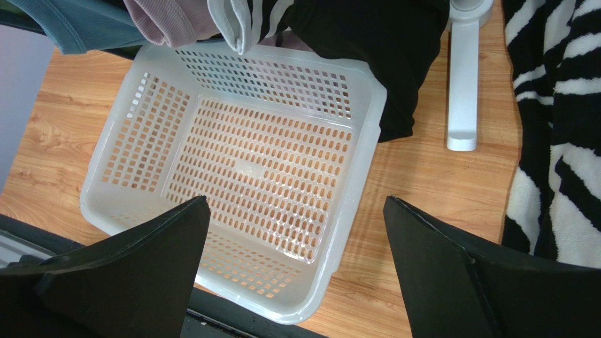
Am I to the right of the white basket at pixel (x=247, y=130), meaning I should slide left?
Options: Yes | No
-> Yes
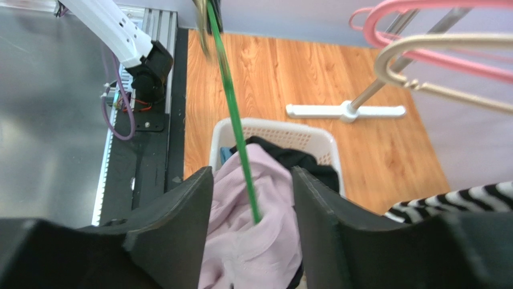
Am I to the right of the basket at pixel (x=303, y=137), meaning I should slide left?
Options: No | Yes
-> No
